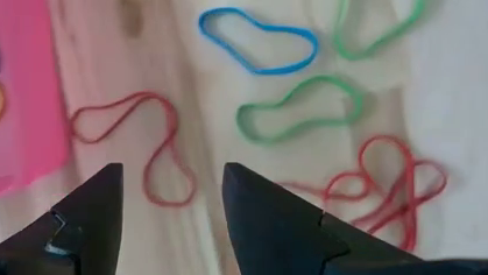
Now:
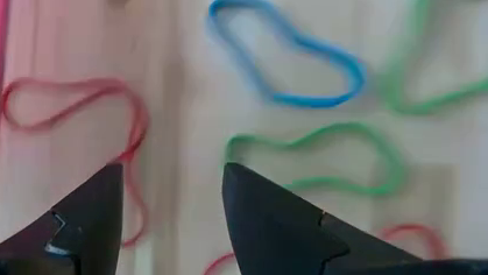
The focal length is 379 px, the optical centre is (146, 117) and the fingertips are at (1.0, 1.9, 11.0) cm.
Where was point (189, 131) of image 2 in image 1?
[207, 112]
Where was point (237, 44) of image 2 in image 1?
[223, 42]
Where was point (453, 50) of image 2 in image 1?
[377, 5]
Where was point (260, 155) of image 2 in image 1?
[261, 116]
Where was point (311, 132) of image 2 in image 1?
[292, 89]
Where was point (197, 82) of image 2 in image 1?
[204, 75]
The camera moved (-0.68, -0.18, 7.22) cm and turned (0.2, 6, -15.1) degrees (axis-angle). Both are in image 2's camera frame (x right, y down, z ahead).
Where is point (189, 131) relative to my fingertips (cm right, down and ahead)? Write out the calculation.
In image 1: (207, 112)
Lens distortion: small
Without the rotation = (207, 112) rotated by (-0.2, -6, 15.1) degrees = (166, 124)
Shift in x = 166 − 189 = -23 px
Pixels from centre = 166 − 146 = 20 px
Depth = (focal length × move right − pixels from centre × move ahead) ÷ shift = (379 × (-0.68) − 20 × 7.22) ÷ (-23) = (-257.72 − 144.4) ÷ (-23) = -402.12 ÷ (-23) = 17.5 cm
Right of the camera = (x − centre x) × depth ÷ focal length = (189 − 146) × 17.5 ÷ 379 = 2.0 cm
Down from the camera = (y − centre y) × depth ÷ focal length = (131 − 117) × 17.5 ÷ 379 = 0.6 cm
From the fingertips = (right, down, depth) − fingertips = (2.0, 0.6, 17.5) − (1.0, 1.9, 11.0) = (1.0, -1.3, 6.5) cm
Between the fingers? no
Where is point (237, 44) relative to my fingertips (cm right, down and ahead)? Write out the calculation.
In image 1: (223, 42)
Lens distortion: small
Without the rotation = (223, 42) rotated by (-0.2, -6, 15.1) degrees = (199, 62)
Shift in x = 199 − 237 = -38 px
Pixels from centre = 199 − 146 = 53 px
Depth = (focal length × move right − pixels from centre × move ahead) ÷ shift = (379 × (-0.68) − 53 × 7.22) ÷ (-38) = (-257.72 − 382.66) ÷ (-38) = -640.38 ÷ (-38) = 16.9 cm
Right of the camera = (x − centre x) × depth ÷ focal length = (237 − 146) × 16.9 ÷ 379 = 4.1 cm
Down from the camera = (y − centre y) × depth ÷ focal length = (44 − 117) × 16.9 ÷ 379 = -3.3 cm
From the fingertips = (right, down, depth) − fingertips = (4.1, -3.3, 16.9) − (1.0, 1.9, 11.0) = (3.1, -5.2, 5.9) cm
Between the fingers? no
